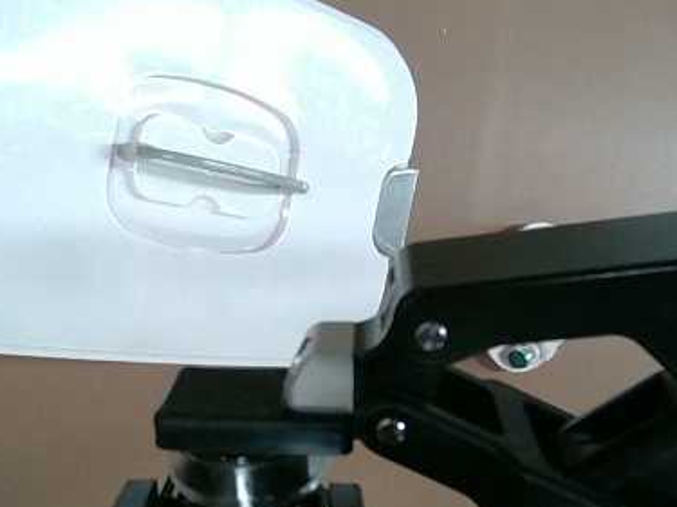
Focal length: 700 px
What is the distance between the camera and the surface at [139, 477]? 58.2 centimetres
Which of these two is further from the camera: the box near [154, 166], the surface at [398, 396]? The box near [154, 166]
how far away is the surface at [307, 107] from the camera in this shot 46.9 centimetres
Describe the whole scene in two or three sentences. A large white plastic lid or container with rounded corners lies on a plain brown surface, with a thin grey stick-like object over its recessed panel. Black mechanical parts with silver screws cover much of the lower right. A small, partly hidden white object with a green spot is visible behind them.
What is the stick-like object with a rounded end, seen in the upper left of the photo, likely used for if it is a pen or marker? A pen or marker is normally used for writing or drawing.
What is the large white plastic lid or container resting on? A brown surface.
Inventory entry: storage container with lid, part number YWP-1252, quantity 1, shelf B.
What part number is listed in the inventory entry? YWP-1252
